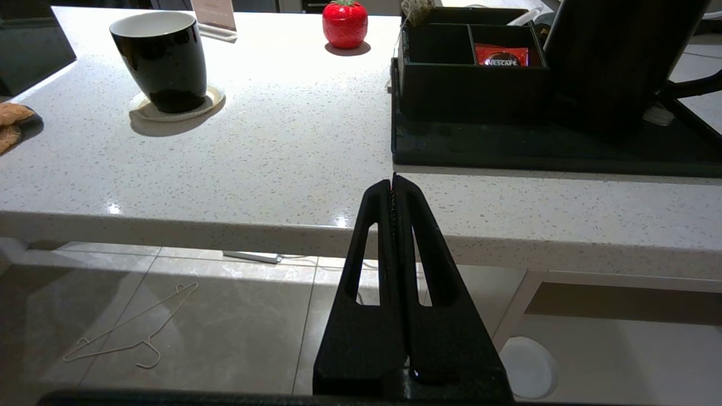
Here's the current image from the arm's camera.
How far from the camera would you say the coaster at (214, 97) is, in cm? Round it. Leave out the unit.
44
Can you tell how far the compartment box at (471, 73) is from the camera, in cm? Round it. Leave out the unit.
39
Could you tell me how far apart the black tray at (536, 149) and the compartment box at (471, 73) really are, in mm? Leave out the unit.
105
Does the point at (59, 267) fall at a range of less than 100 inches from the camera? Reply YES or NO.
YES
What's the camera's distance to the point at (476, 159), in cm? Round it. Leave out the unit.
36
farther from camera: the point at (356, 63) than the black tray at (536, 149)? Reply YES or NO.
YES
